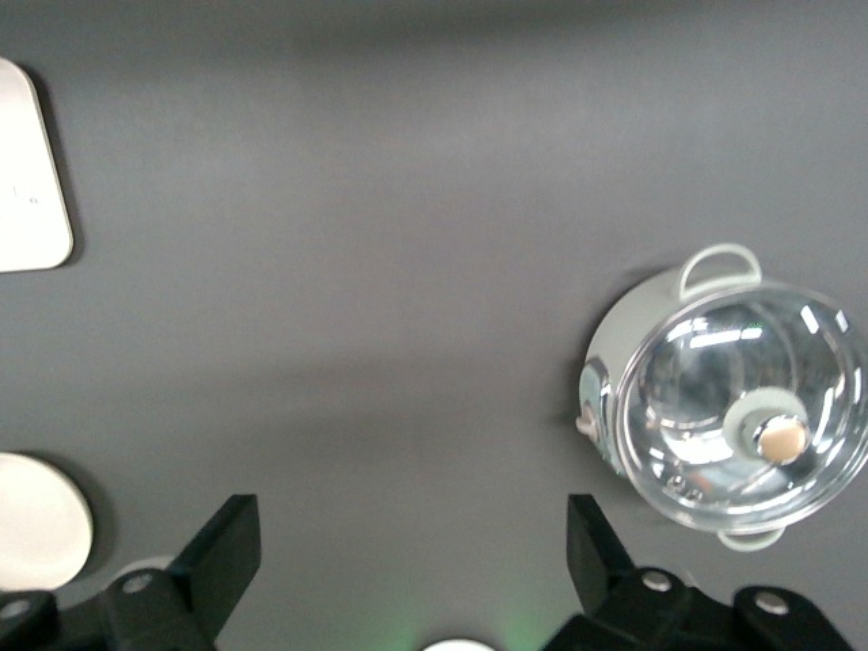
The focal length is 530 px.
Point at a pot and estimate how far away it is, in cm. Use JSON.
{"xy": [697, 412], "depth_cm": 58.8}
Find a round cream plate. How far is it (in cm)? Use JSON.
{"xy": [46, 522], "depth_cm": 67.8}
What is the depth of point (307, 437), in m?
0.647
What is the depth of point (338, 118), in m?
0.560
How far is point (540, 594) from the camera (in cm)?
68.6
